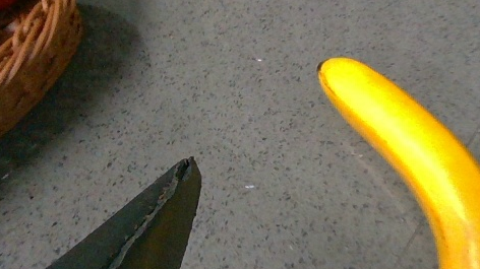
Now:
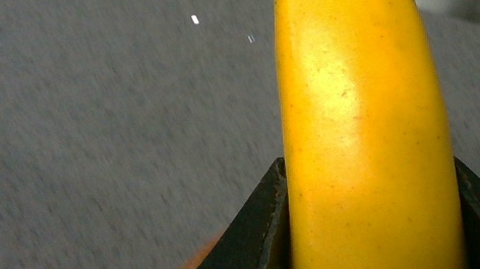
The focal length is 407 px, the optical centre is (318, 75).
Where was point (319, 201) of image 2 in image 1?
moved
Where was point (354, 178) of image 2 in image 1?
moved
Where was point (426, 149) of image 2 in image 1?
moved
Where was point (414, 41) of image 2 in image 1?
moved
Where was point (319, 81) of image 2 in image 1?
moved
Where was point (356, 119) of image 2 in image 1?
moved
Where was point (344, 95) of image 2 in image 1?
moved
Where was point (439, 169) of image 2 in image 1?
on the gripper
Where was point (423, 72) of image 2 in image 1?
moved
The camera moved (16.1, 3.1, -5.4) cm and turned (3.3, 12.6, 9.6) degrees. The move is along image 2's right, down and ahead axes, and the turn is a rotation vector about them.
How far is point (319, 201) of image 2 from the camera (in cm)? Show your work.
In image 1: it moved, so can't triangulate
Depth ≈ 7.2 cm
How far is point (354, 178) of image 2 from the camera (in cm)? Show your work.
In image 1: it moved, so can't triangulate
Depth ≈ 7.0 cm
